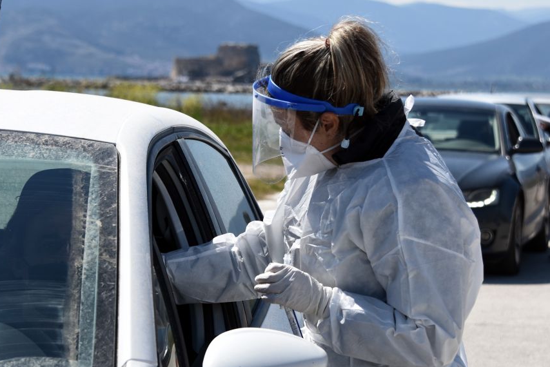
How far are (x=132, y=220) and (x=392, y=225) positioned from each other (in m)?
0.65

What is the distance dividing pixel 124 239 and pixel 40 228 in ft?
0.86

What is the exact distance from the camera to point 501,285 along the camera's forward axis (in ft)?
32.2

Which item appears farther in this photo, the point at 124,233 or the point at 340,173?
the point at 340,173

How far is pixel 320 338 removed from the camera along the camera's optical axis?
8.24 ft

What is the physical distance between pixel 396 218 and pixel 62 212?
0.79 meters

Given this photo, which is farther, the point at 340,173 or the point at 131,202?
the point at 340,173

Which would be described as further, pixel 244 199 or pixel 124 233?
pixel 244 199

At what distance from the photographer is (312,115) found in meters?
2.56

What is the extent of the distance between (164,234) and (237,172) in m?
1.03

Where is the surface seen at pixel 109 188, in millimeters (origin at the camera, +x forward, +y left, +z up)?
(2194, 371, -12)

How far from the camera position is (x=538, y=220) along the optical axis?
11487mm

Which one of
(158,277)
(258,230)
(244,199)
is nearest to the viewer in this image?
(158,277)

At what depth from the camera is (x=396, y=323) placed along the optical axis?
7.64 feet

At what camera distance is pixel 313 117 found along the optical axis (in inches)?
101

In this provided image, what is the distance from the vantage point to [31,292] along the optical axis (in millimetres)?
2136

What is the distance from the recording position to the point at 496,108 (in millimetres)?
11684

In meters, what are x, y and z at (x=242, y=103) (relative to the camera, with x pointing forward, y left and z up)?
(48.13, 1.60, 3.97)

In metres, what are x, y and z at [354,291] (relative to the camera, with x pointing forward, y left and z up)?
(2.46, -0.20, -0.28)

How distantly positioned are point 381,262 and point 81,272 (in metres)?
0.74

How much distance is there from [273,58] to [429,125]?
9.04 meters

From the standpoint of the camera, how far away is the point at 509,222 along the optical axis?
32.3 ft

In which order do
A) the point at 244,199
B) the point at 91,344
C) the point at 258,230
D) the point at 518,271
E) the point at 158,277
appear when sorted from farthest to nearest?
the point at 518,271 → the point at 244,199 → the point at 258,230 → the point at 158,277 → the point at 91,344
